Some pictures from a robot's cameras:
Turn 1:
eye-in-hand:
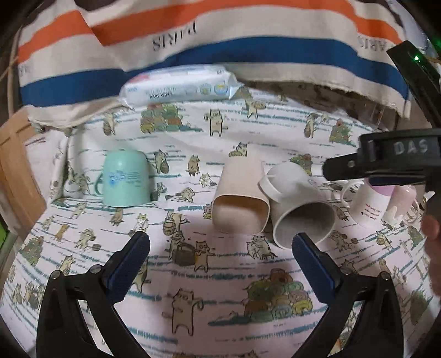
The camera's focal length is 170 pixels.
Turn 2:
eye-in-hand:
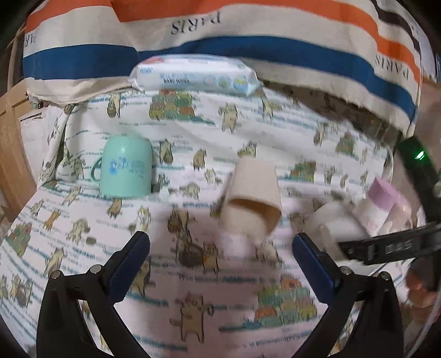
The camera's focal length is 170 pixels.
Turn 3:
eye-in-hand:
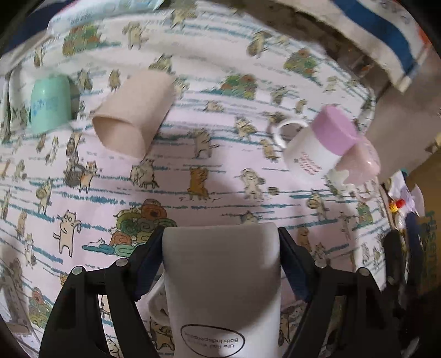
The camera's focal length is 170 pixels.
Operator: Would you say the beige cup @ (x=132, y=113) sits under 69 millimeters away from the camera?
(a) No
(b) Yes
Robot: a
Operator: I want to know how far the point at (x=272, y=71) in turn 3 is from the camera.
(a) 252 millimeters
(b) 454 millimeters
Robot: a
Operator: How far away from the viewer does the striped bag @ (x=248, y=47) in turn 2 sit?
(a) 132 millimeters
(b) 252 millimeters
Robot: b
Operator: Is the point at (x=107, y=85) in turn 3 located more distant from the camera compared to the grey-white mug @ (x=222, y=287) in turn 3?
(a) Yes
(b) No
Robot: a
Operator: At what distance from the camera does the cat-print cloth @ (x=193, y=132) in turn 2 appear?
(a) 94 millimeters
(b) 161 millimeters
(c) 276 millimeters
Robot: c
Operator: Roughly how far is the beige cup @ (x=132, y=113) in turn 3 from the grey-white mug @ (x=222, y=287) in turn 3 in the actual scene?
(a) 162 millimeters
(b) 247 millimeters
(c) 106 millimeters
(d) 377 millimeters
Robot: a
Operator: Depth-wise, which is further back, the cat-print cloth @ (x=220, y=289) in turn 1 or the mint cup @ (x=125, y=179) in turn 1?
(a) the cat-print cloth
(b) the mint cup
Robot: b
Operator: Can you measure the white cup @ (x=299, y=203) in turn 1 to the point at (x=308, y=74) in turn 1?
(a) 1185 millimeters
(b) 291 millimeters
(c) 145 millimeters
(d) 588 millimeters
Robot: b
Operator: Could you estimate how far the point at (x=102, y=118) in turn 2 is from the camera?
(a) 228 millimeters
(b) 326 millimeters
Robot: a
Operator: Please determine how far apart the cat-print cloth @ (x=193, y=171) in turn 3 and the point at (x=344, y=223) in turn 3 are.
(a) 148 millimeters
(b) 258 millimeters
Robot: b
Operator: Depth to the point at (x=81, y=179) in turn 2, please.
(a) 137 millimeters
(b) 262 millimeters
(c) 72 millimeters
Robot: b
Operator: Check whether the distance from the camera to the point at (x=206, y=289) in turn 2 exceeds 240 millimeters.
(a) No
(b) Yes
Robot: a
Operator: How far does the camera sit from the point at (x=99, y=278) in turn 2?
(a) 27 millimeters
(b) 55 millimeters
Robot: b
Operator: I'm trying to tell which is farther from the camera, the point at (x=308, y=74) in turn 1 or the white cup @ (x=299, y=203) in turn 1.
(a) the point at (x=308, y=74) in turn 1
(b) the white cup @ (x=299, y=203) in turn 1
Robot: a
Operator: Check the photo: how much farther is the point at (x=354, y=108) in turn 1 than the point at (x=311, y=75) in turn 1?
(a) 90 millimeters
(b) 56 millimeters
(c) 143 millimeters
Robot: c
